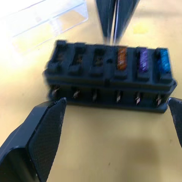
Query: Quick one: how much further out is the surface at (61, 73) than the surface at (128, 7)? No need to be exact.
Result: 32 millimetres
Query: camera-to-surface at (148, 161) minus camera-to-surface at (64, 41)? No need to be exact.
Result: -27 millimetres
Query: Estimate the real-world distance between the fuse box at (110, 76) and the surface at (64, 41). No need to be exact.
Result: 51 millimetres
